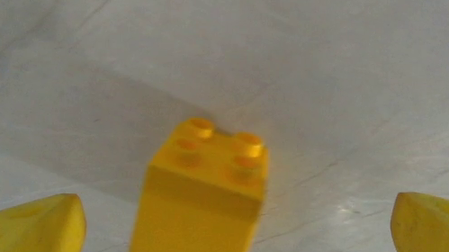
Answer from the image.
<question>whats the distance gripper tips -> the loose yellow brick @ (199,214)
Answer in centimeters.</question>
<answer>1.0 cm</answer>
